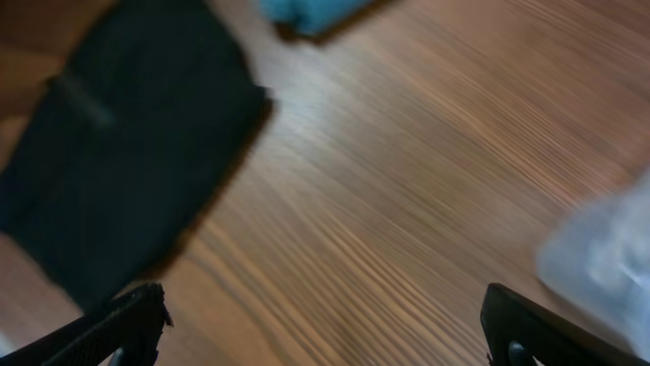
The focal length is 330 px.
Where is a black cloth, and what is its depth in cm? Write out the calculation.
Position in the image: (112, 167)
Opposite edges: (38, 263), (219, 21)
Apparent span = sqrt((219 - 38)**2 + (263 - 21)**2) = 302 px
Actual span ~ 24.2 cm
Depth = focal length * actual span / apparent span = 330 * 24.2 / 302 = 26.4 cm
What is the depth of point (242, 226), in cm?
28.6
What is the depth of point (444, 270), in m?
0.261
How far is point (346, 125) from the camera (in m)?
0.279
